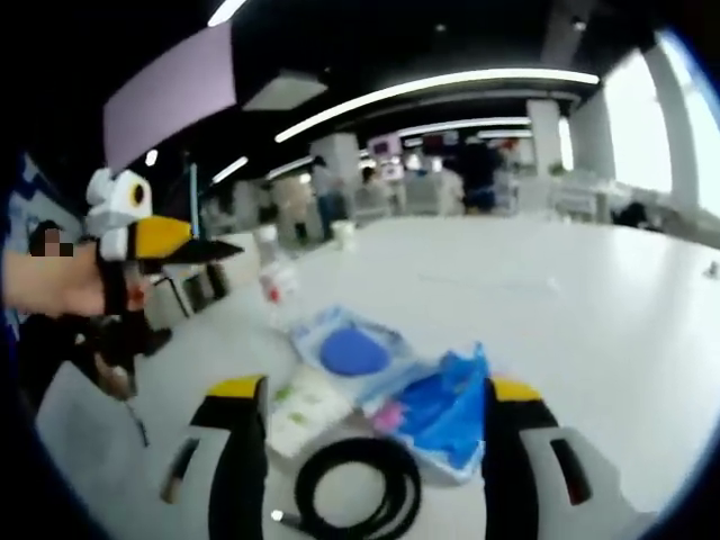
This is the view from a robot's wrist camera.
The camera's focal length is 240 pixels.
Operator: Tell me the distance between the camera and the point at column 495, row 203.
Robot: Around 215.5 cm
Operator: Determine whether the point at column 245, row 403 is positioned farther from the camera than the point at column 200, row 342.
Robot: Nope
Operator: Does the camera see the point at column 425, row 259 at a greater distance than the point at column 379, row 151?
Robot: Nope
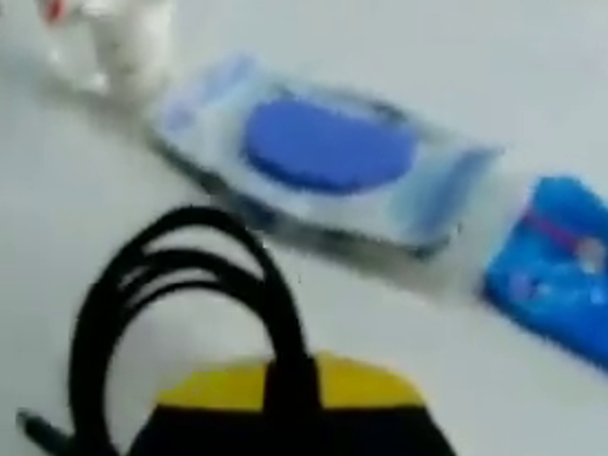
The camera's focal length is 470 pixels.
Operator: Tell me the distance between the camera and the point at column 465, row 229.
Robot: Around 24.6 cm
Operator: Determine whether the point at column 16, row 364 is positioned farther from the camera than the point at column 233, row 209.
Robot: Nope
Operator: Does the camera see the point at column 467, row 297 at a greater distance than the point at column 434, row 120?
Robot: Nope
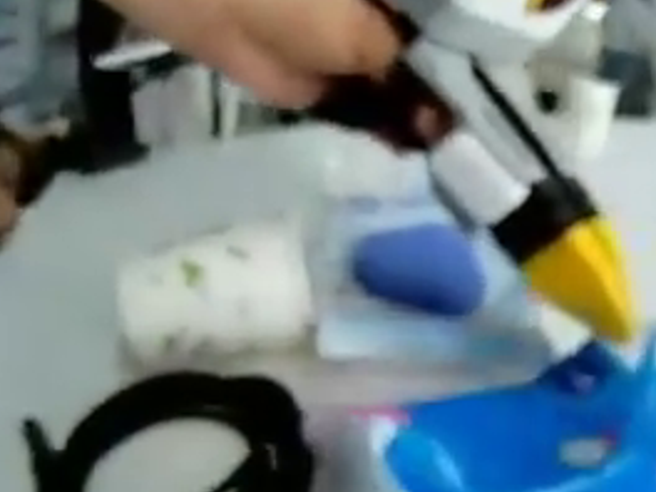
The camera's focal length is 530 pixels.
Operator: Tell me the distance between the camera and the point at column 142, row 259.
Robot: Around 22.1 cm
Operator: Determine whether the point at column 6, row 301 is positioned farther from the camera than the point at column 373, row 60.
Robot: Yep
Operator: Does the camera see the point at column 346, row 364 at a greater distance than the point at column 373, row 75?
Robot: Yep
